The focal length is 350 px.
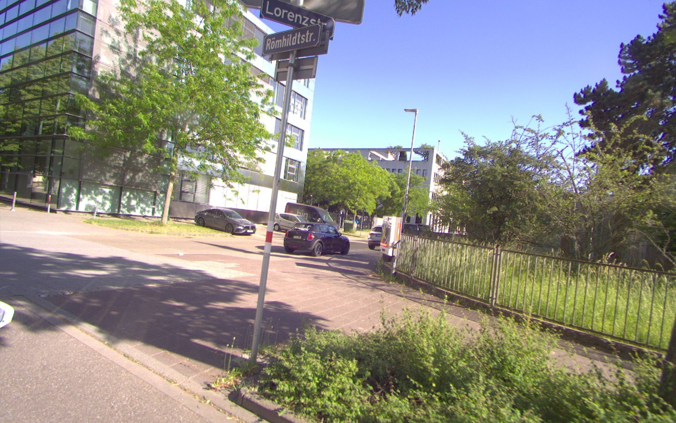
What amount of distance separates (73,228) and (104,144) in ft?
18.0

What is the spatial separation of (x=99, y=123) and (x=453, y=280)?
17660mm

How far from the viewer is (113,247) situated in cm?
1081

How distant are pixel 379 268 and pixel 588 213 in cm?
606

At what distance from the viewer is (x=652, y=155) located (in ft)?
19.0

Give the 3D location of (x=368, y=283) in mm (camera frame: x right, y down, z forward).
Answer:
(702, 1466, 8454)

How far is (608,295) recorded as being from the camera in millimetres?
5844

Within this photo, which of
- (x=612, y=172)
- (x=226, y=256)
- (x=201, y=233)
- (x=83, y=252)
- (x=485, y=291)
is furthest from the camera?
(x=201, y=233)

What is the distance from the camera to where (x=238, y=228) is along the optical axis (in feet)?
70.8

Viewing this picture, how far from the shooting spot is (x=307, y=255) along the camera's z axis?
51.6 feet

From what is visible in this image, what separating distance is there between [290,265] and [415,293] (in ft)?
13.5

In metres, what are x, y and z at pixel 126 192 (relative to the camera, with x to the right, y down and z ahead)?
(-13.26, -1.68, 21.63)

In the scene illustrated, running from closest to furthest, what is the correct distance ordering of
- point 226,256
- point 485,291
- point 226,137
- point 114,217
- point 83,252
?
point 485,291 → point 83,252 → point 226,256 → point 114,217 → point 226,137

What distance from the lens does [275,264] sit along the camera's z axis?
10.4 meters

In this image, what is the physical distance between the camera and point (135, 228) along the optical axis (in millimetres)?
16878

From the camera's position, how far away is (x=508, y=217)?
46.0ft

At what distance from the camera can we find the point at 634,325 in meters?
5.58

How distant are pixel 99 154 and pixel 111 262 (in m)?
13.4

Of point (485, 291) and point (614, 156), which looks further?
point (614, 156)

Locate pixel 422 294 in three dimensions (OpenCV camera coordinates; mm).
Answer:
(1845, 1571, 7711)

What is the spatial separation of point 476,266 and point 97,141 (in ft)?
62.1

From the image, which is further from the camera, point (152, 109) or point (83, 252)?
point (152, 109)

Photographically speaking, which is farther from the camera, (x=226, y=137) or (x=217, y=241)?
(x=226, y=137)
